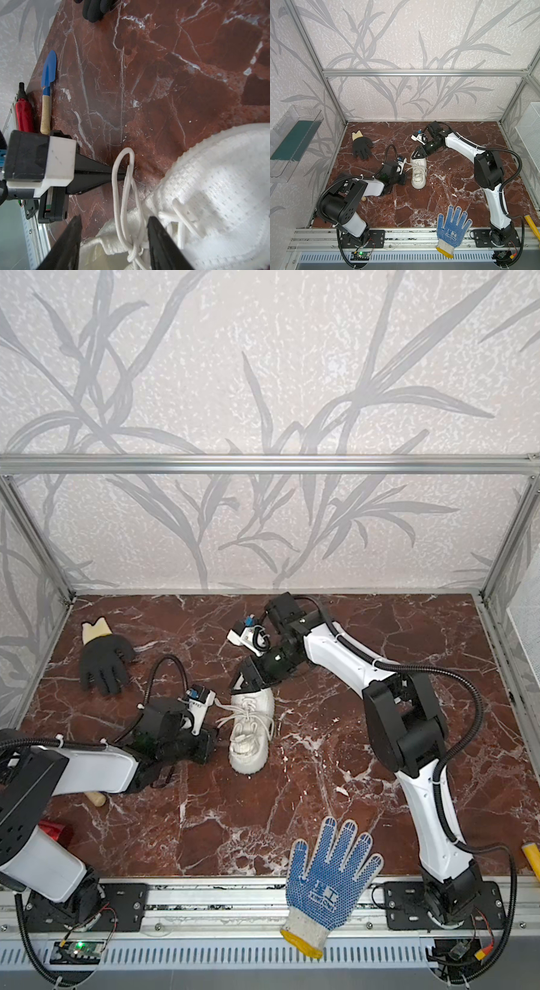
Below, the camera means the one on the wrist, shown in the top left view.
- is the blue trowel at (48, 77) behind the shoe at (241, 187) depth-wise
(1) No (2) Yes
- 2
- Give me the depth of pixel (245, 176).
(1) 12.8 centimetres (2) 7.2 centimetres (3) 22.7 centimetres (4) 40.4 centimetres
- 1
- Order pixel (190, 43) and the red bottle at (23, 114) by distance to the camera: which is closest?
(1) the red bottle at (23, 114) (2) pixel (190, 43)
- 2
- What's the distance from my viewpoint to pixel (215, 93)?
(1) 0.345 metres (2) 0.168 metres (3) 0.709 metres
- 2
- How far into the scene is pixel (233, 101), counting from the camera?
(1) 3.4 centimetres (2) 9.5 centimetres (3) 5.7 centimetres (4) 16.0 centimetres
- 4
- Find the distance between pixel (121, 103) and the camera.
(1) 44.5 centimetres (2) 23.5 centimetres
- 2
